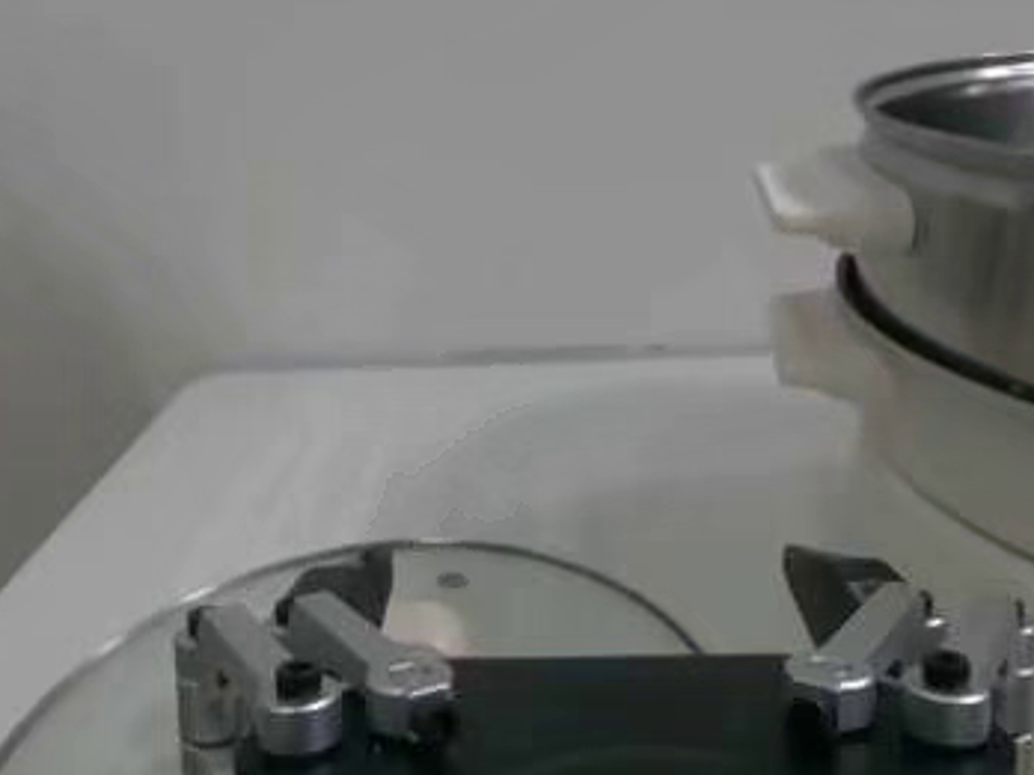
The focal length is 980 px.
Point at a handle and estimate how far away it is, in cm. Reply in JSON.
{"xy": [824, 194], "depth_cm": 33.4}
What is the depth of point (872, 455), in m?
0.365
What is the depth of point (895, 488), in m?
0.347
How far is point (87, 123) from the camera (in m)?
0.663
